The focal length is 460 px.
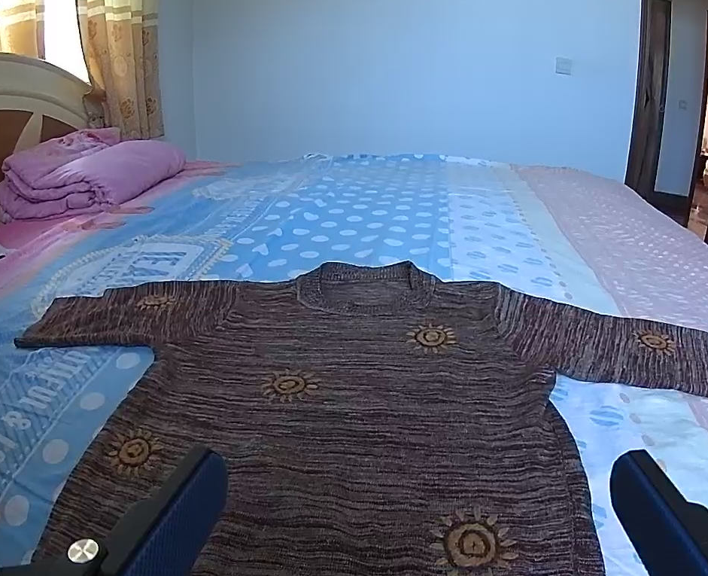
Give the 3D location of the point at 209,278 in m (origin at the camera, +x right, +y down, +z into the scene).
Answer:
(-0.217, -0.016, 0.671)

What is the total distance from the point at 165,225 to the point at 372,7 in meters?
1.86

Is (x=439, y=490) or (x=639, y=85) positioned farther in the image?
(x=639, y=85)

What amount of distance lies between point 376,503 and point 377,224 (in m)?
0.63

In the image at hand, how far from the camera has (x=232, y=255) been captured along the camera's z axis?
747mm

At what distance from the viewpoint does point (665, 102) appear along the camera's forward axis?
10.659ft

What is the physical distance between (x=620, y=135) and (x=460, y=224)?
195.3 cm

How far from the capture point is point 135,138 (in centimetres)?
176.3

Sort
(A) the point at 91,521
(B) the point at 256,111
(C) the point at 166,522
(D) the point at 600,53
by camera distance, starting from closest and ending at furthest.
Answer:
1. (C) the point at 166,522
2. (A) the point at 91,521
3. (D) the point at 600,53
4. (B) the point at 256,111

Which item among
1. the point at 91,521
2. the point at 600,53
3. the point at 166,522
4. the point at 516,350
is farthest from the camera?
the point at 600,53

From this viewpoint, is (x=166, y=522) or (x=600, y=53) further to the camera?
(x=600, y=53)

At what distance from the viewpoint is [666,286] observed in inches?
23.43

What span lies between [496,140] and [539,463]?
2.29 metres

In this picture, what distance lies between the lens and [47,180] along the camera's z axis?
1094mm

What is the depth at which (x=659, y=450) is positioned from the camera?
30.4cm

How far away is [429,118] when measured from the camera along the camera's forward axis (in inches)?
91.56

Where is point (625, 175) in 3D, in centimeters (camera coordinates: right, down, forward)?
(150.7, -66.9, 223.7)

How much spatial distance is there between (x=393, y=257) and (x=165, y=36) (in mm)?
2100

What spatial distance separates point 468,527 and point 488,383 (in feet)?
0.54

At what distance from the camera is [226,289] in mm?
629

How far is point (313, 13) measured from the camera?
2181 millimetres

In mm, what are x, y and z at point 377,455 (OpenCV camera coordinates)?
(16, 127, 335)

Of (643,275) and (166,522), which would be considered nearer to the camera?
(166,522)
